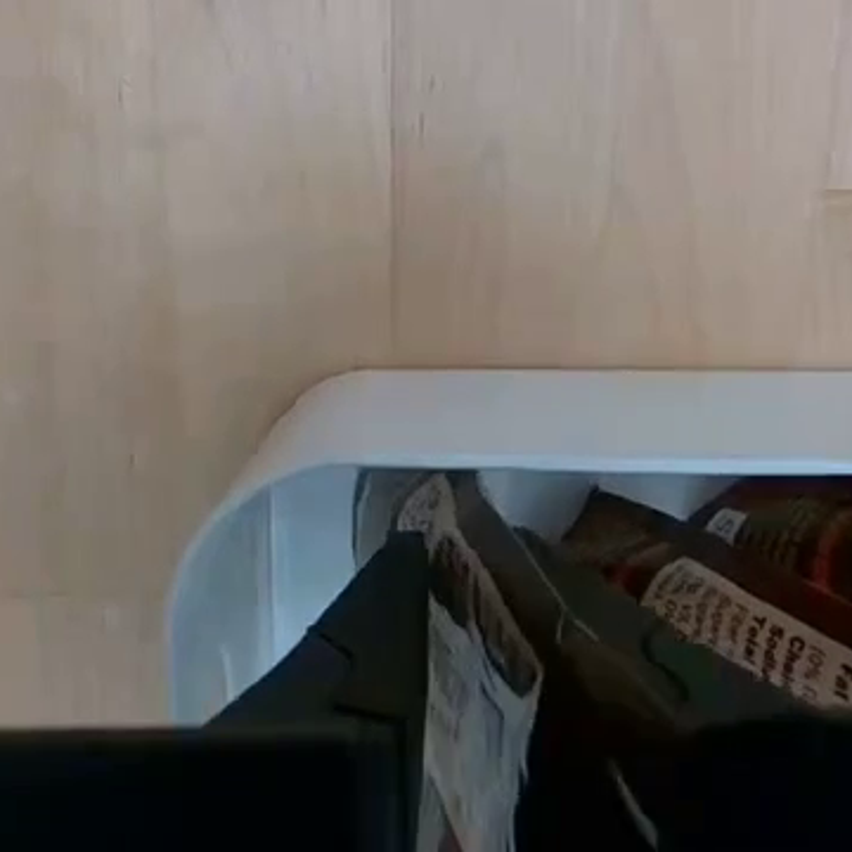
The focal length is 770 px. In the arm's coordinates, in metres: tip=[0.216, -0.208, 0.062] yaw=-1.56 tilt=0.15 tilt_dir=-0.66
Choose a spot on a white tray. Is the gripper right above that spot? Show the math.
White tray: pixel (500, 405)
Where the gripper would land: (393, 439)
Error right in the picture ≈ 0.015 m
Error up in the picture ≈ 0.015 m
Picture right, in the arm's axes = (cos(yaw), sin(yaw)) = (cos(-1.56), sin(-1.56)) = (0.011, -1.000)
Picture up, in the arm's axes = (-sin(yaw), cos(yaw)) = (1.000, 0.011)
Move = error right × picture right + error up × picture up = 0.015 × (0.011, -1.000) + 0.015 × (1.000, 0.011) = (0.015, -0.015) m
Goal = tip + move = (0.216, -0.208) + (0.015, -0.015) = (0.231, -0.223) m
Distance to move = √(0.015² + (-0.015)²) = 0.021 m
Lined up (within 0.02 m)? 0.021 ≥ 0.02, so no
